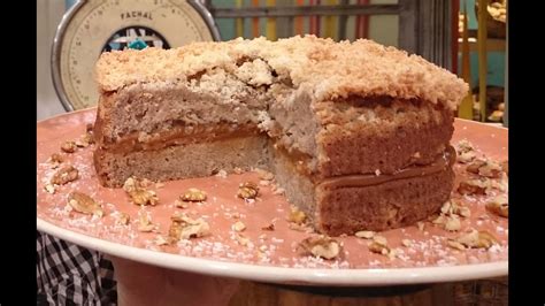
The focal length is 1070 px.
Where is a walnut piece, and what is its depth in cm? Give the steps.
Position in the image: (476, 239)
Edge pixels: (450, 244), (496, 239)
Span in the image = √((496 − 450)² + (244 − 239)²) = 46 px
True span ≈ 2.7 cm
Distance from the camera = focal length × true span ÷ span in the image = 1070 × 2.7 ÷ 46 = 62.8 cm
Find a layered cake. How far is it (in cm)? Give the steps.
Position in the image: (288, 122)
Edge pixels: (101, 101), (450, 146)
Span in the image = √((450 − 101)² + (146 − 101)²) = 352 px
True span ≈ 24.0 cm
Distance from the camera = focal length × true span ÷ span in the image = 1070 × 24.0 ÷ 352 = 73.0 cm
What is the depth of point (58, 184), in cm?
72.1
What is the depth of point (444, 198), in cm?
69.6
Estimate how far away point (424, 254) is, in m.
0.61
